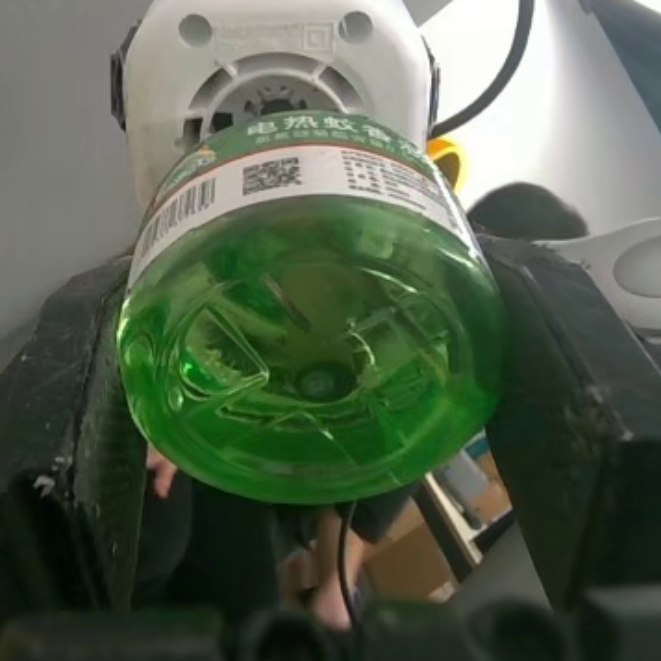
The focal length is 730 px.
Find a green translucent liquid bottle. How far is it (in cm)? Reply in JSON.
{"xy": [308, 337], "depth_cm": 8.5}
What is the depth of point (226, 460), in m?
0.091
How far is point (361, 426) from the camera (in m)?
0.091
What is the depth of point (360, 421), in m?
0.090
